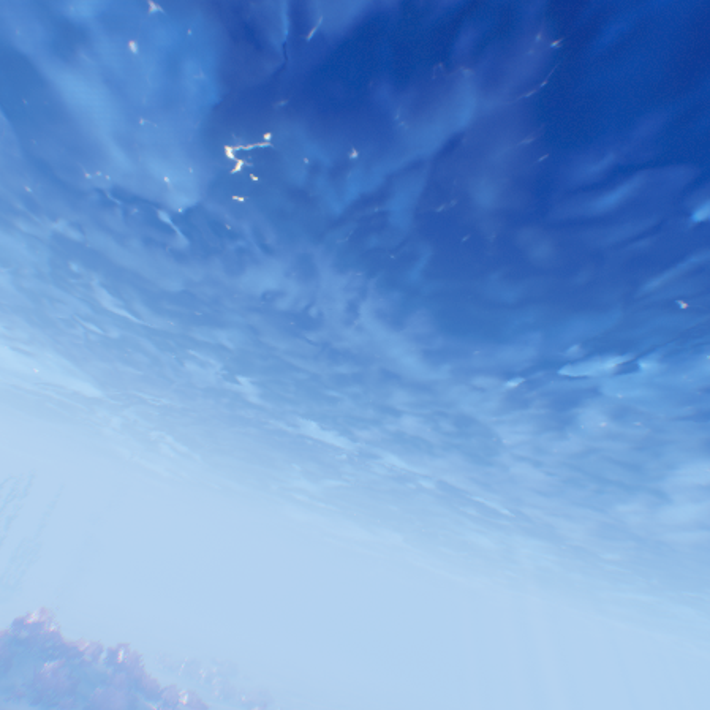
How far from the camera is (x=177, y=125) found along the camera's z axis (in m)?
9.00

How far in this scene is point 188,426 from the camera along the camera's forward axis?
30.8 meters

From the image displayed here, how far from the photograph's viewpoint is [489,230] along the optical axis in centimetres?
915

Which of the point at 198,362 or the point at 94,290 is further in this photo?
the point at 198,362

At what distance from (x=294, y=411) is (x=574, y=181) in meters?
16.8

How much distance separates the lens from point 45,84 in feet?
29.6

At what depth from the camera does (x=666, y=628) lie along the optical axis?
51.7 meters

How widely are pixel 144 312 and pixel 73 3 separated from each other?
1093cm

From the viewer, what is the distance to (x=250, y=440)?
29642mm

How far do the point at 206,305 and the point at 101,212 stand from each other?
4032 millimetres

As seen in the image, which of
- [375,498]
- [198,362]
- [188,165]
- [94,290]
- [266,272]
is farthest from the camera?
[375,498]

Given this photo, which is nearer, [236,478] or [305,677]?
[236,478]

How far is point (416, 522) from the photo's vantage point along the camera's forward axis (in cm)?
3820

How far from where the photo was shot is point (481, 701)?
74.9 metres

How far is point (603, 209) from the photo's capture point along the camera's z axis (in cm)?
801

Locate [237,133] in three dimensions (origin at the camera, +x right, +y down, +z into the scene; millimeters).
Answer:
(-2077, -3956, 8761)

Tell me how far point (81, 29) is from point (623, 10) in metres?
7.82

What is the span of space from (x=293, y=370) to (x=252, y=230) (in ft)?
25.2

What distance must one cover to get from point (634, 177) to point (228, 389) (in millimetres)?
18286

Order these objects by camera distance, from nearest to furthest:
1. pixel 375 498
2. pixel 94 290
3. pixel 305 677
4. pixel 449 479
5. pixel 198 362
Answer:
1. pixel 94 290
2. pixel 198 362
3. pixel 449 479
4. pixel 375 498
5. pixel 305 677

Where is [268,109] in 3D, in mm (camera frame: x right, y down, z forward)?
(-1435, -4067, 8104)

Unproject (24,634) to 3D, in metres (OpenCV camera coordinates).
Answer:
(-10.83, 9.09, 17.56)

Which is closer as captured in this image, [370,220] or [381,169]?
[381,169]
